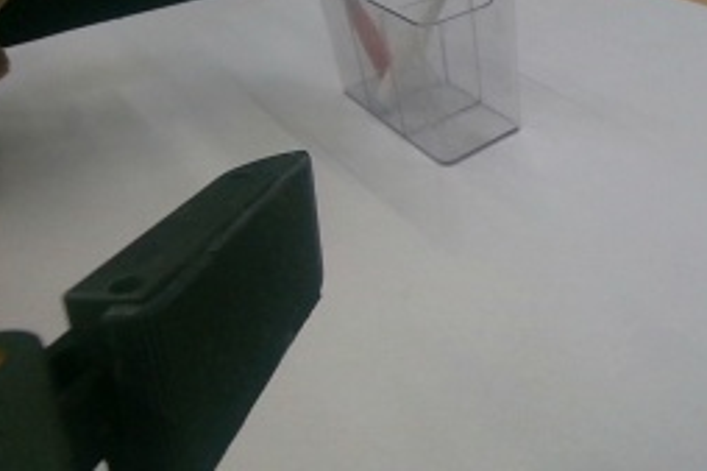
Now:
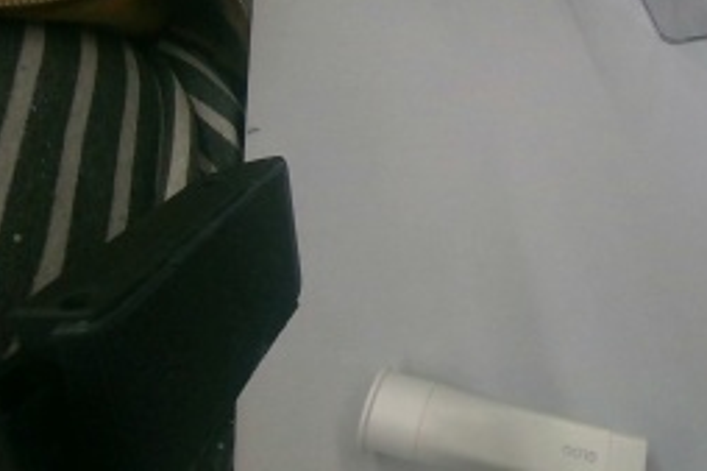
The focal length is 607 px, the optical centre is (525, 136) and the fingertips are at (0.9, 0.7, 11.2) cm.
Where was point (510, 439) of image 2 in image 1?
out of view
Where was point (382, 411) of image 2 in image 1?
out of view
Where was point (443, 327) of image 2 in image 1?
out of view
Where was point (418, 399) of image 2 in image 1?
out of view
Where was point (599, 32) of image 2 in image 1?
[384, 182]
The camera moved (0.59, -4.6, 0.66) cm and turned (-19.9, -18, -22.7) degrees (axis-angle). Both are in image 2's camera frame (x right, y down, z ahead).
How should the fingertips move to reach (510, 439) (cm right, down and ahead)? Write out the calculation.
Same point in image 1: out of view, so can't triangulate
Estimated depth ≈ 18.3 cm
Right of the camera = (x − centre x) × depth ÷ focal length = (510 − 525) × 18.3 ÷ 607 = -0.5 cm
Down from the camera = (y − centre y) × depth ÷ focal length = (439 − 136) × 18.3 ÷ 607 = 9.1 cm
From the fingertips = (right, down, depth) − fingertips = (-0.5, 9.1, 18.3) − (0.9, 0.7, 11.2) = (-1.4, 8.4, 7.1) cm
Would the fingertips close on that exact spot? no
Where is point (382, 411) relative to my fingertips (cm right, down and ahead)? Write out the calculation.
Same point in image 1: out of view, so can't triangulate
Estimated depth ≈ 18.6 cm
Right of the camera = (x − centre x) × depth ÷ focal length = (382 − 525) × 18.6 ÷ 607 = -4.4 cm
Down from the camera = (y − centre y) × depth ÷ focal length = (411 − 136) × 18.6 ÷ 607 = 8.4 cm
From the fingertips = (right, down, depth) − fingertips = (-4.4, 8.4, 18.6) − (0.9, 0.7, 11.2) = (-5.3, 7.7, 7.4) cm
Would the fingertips close on that exact spot? no
